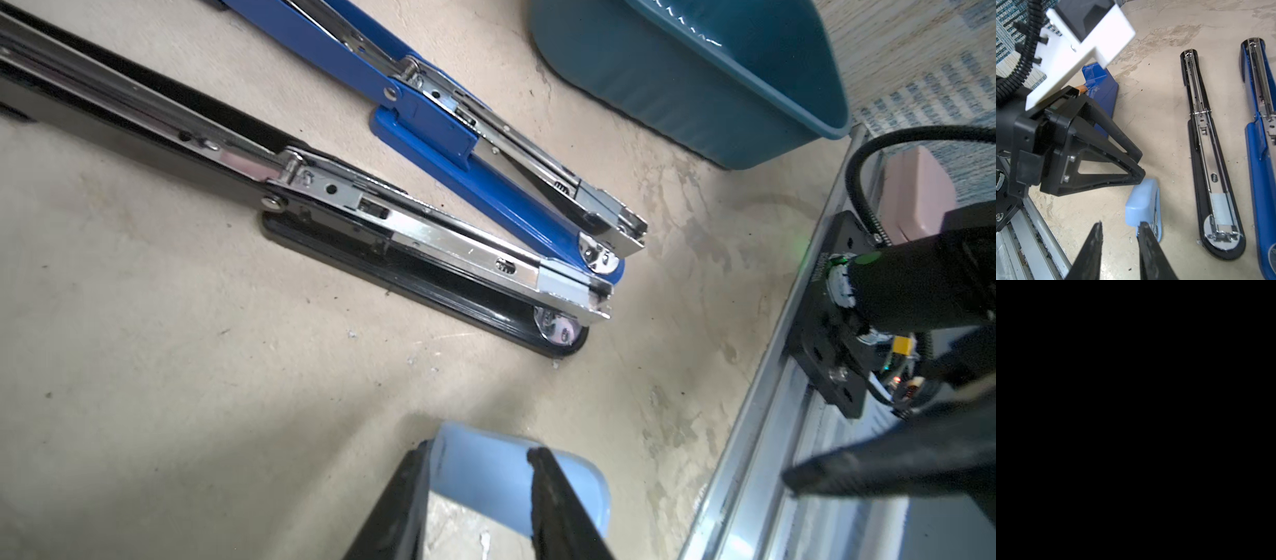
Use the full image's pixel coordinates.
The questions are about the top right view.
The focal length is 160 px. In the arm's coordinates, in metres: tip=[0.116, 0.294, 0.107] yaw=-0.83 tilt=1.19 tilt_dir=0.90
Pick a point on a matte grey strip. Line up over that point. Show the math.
Matte grey strip: pixel (1221, 206)
Where the gripper would land: (1155, 255)
Gap right in the image ≈ 0.068 m
Gap up in the image ≈ 0.026 m
Image right, in the arm's axes = (cos(yaw), sin(yaw)) = (cos(-0.83), sin(-0.83)) = (0.675, -0.738)
Image up, in the arm's axes = (-sin(yaw), cos(yaw)) = (0.738, 0.675)
Move = gap right × image right + gap up × image up = 0.068 × (0.675, -0.738) + 0.026 × (0.738, 0.675) = (0.065, -0.033) m
Goal = tip + move = (0.116, 0.294) + (0.065, -0.033) = (0.181, 0.261) m
Distance to move = √(0.065² + (-0.033)²) = 0.073 m
Lined up before the move (within 0.02 m)? 0.073 ≥ 0.02, so no
